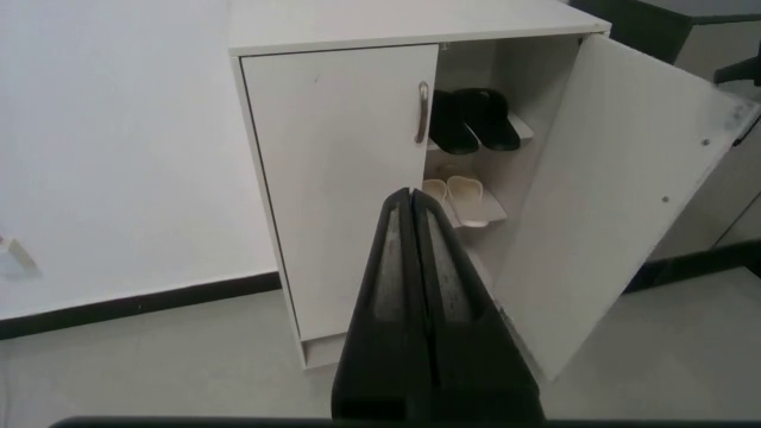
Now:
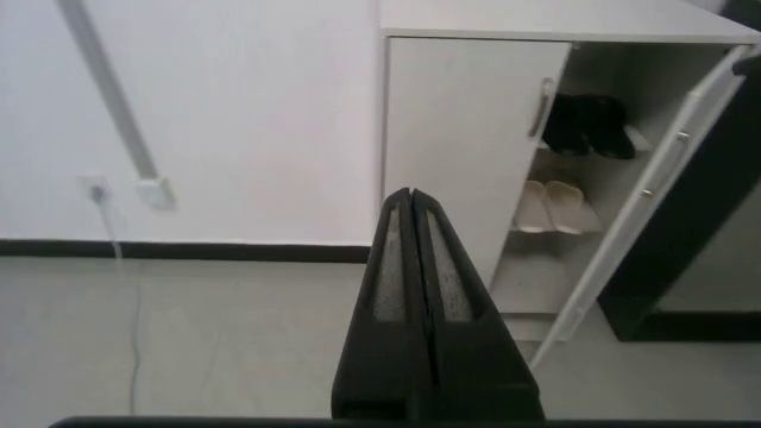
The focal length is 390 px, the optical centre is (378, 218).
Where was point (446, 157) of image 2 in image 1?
[334, 177]
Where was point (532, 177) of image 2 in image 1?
[428, 177]
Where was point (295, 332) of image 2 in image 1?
[213, 383]
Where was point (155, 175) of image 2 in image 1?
[1, 240]
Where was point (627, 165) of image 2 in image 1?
[515, 155]
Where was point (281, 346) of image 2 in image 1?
[199, 403]
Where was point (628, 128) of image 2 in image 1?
[511, 119]
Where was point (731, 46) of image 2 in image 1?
[585, 35]
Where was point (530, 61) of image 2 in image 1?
[400, 67]
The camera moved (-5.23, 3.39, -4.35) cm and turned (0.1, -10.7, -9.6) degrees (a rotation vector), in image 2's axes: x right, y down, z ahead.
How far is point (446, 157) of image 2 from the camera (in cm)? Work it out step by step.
Match in image 1: (334, 177)
Lens distortion: small
With the camera's turn undone = (334, 177) rotated by (-0.1, 10.7, 9.6) degrees = (414, 177)
Shift in x = 414 - 446 = -32 px
Pixels from centre = 414 - 378 = 36 px
Depth = (focal length * move right - pixels from centre * move ahead) / shift = (390 * (-5.23) - 36 * (-4.35)) / (-32) = (-2039.7 - (-156.6)) / (-32) = -1883.1 / (-32) = 58.8 cm
